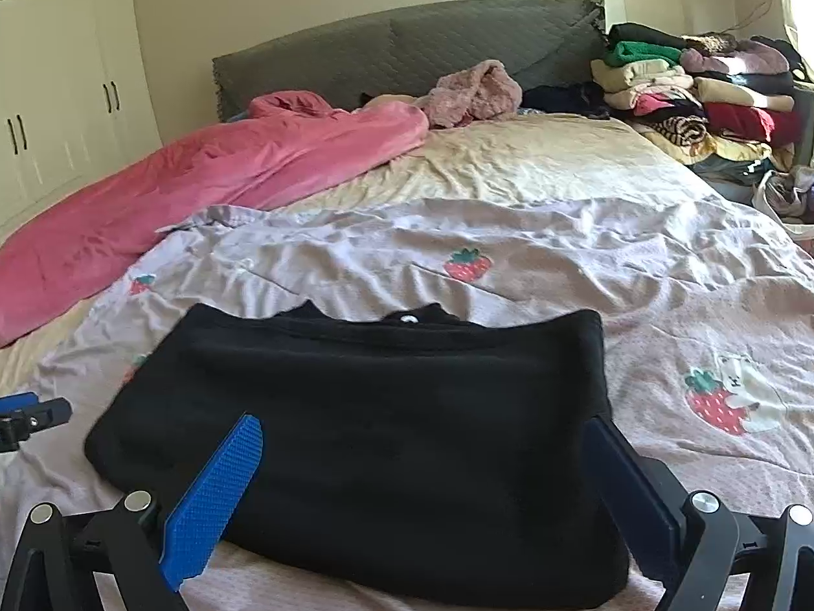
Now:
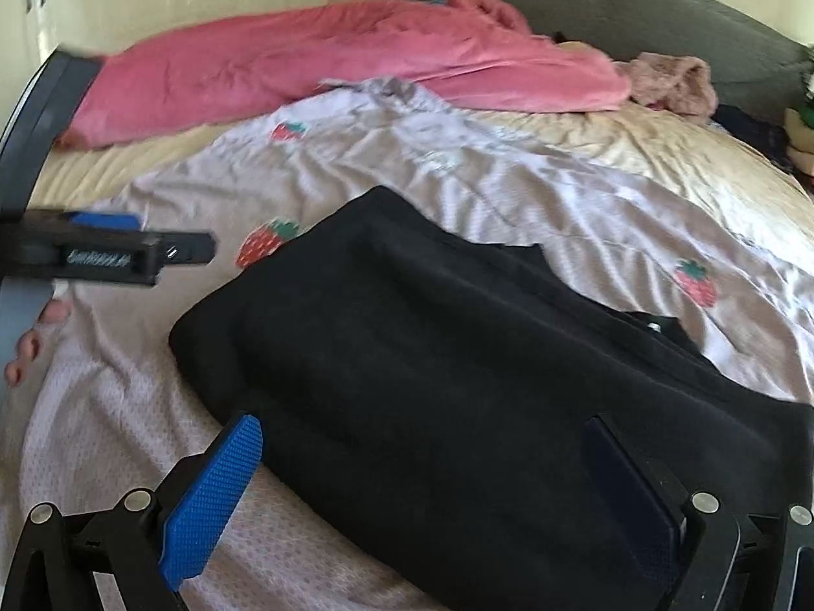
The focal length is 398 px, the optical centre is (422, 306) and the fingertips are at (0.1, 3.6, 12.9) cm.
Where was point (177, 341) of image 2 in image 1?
[89, 453]
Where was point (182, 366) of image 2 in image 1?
[98, 469]
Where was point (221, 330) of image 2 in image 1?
[110, 439]
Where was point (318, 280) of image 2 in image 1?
[160, 385]
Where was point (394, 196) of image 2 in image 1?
[206, 308]
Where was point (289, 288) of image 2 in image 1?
[144, 396]
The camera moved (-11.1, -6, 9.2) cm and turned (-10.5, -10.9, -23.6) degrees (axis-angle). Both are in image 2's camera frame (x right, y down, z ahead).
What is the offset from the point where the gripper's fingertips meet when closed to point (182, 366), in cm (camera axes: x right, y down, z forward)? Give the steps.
Same point in image 1: (98, 469)
Lens distortion: noticeable, but triangulation still works here
Without the rotation = (98, 469) rotated by (10.5, 10.9, 23.6) degrees = (195, 270)
Disparity in y = 270 - 366 = -96 px
Pixels from centre = 270 - 306 = -36 px
Depth = (focal length * move down - pixels from centre * move ahead) / disparity = (398 * (-6) - (-36) * 9.2) / (-96) = (-2388 - (-331.2)) / (-96) = -2056.8 / (-96) = 21.4 cm
Right of the camera ~ -15.0 cm
Down from the camera ~ 3.8 cm
From the fingertips = (right, down, depth) - fingertips = (-15.0, 3.8, 21.4) - (0.1, 3.6, 12.9) = (-15.1, 0.2, 8.5) cm
Would the fingertips close on that exact spot? no
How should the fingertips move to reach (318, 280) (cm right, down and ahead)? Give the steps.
Same point in image 1: (160, 385)
Lens distortion: too large to triangulate
Depth ~ 25.6 cm
Right of the camera = (x - centre x) * depth / focal length = (318 - 422) * 25.6 / 398 = -6.7 cm
Down from the camera = (y - centre y) * depth / focal length = (280 - 306) * 25.6 / 398 = -1.7 cm
From the fingertips = (right, down, depth) - fingertips = (-6.7, -1.7, 25.6) - (0.1, 3.6, 12.9) = (-6.8, -5.3, 12.7) cm
Would the fingertips close on that exact spot? no
